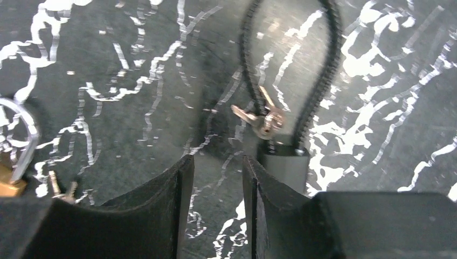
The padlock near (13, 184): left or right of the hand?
I'd say left.
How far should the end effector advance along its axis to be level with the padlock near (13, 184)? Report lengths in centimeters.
1.1 centimeters along the approach axis.
